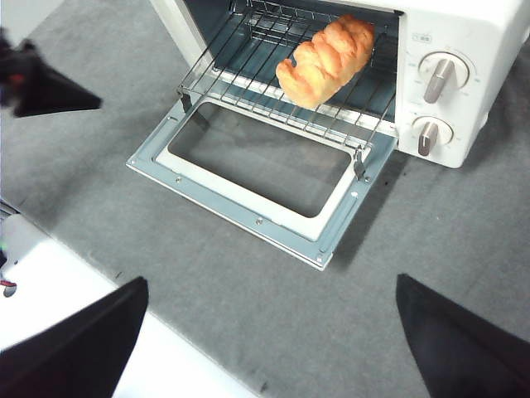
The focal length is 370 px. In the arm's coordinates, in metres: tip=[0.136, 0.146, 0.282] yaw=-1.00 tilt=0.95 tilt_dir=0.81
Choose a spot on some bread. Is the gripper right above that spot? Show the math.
Bread: pixel (328, 60)
Where the gripper would land: (358, 374)
Error right in the image ≈ 0.013 m (as if seen from straight overhead; perspective puts the point's pixel left of the landing spot)
Error up in the image ≈ 0.261 m
Image right, in the arm's axes = (cos(yaw), sin(yaw)) = (cos(-1.00), sin(-1.00)) = (0.540, -0.841)
Image up, in the arm's axes = (-sin(yaw), cos(yaw)) = (0.841, 0.540)
Move = error right × image right + error up × image up = 0.013 × (0.540, -0.841) + 0.261 × (0.841, 0.540) = (0.227, 0.130) m
Target = tip + move = (0.136, 0.146) + (0.227, 0.130) = (0.363, 0.276) m
Length of the move = √(0.227² + 0.130²) = 0.262 m
Lined up (within 0.02 m)? 0.262 ≥ 0.02, so no
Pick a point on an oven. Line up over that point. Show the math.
Oven: pixel (286, 170)
Where the gripper would land: (358, 374)
Error right in the image ≈ -0.063 m
Error up in the image ≈ 0.232 m
Image right, in the arm's axes = (cos(yaw), sin(yaw)) = (cos(-1.00), sin(-1.00)) = (0.540, -0.841)
Image up, in the arm's axes = (-sin(yaw), cos(yaw)) = (0.841, 0.540)
Move = error right × image right + error up × image up = -0.063 × (0.540, -0.841) + 0.232 × (0.841, 0.540) = (0.161, 0.178) m
Target = tip + move = (0.136, 0.146) + (0.161, 0.178) = (0.297, 0.324) m
Length of the move = √(0.161² + 0.178²) = 0.240 m
Lined up to begin with (within 0.02 m)? 0.240 ≥ 0.02, so no
